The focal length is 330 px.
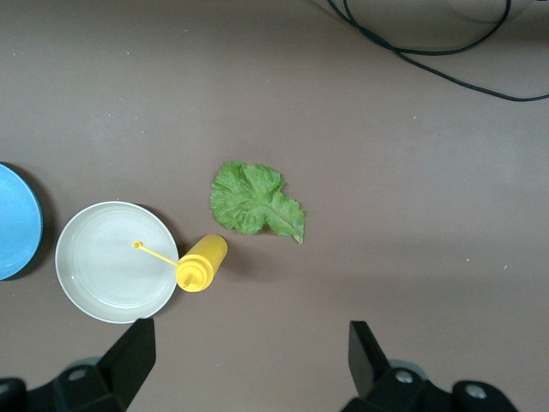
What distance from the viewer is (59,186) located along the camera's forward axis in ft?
1.770

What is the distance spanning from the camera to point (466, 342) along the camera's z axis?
55.8cm

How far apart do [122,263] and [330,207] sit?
14.01 inches

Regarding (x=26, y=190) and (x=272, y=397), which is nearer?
(x=26, y=190)

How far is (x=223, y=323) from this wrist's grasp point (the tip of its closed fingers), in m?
0.428

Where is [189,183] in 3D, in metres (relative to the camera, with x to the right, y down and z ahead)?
(-0.141, -0.039, 0.537)

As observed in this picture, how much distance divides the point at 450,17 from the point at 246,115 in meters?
0.344

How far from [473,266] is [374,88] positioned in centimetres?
33.2

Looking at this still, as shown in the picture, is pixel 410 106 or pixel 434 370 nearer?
pixel 410 106

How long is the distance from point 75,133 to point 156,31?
20.8 centimetres

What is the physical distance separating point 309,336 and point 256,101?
39.6 cm

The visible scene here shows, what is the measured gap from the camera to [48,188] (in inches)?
21.25

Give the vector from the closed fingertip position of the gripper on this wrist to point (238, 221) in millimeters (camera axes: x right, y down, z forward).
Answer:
(-49, -38, 370)

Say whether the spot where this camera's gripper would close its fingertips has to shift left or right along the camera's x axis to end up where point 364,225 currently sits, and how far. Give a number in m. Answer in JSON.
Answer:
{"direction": "right", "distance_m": 0.155}

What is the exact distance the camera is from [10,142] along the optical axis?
53.3 centimetres

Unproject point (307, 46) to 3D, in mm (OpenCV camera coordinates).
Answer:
(48, -248, 509)

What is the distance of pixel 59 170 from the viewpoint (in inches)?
21.13

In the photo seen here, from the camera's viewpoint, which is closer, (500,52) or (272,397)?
(500,52)

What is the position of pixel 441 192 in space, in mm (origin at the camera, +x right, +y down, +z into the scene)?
(265, -24, 531)

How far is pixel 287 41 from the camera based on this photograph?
0.508 meters

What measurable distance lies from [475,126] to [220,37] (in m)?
0.423

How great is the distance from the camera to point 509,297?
548 millimetres

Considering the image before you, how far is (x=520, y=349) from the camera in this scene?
55.8 centimetres

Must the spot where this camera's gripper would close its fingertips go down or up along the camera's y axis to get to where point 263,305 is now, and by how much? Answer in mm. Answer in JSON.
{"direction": "down", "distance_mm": 104}

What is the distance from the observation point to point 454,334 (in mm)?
557
